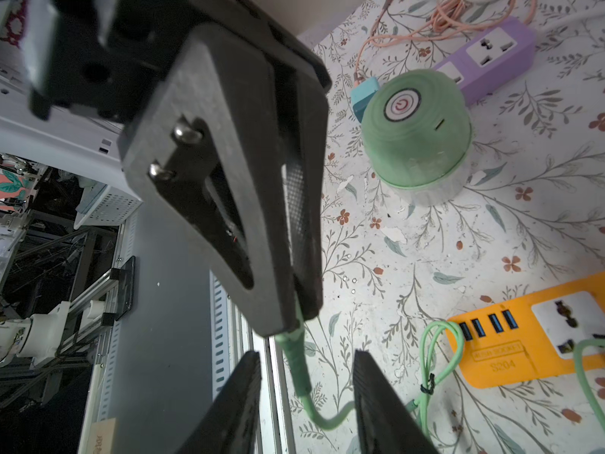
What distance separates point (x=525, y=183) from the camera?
around 232 mm
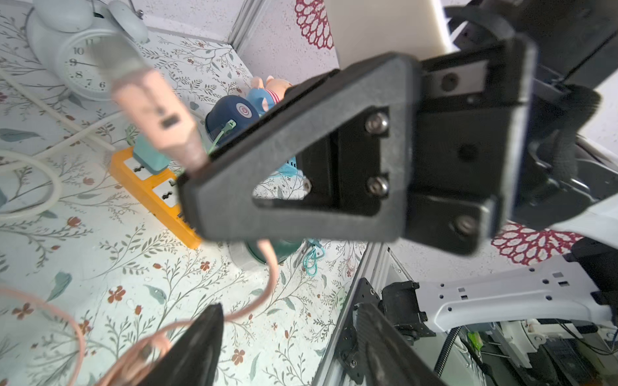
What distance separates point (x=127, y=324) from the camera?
around 230 mm
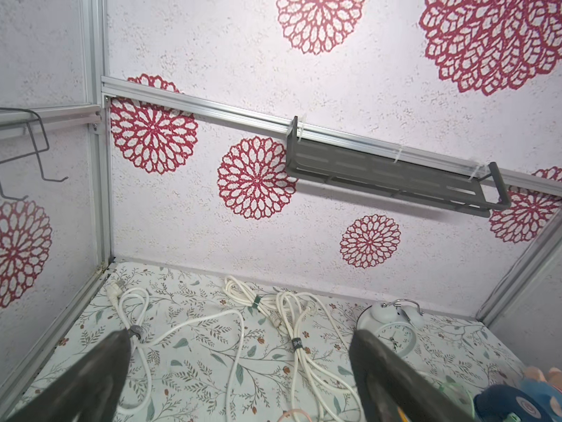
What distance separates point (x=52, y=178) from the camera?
around 387 mm
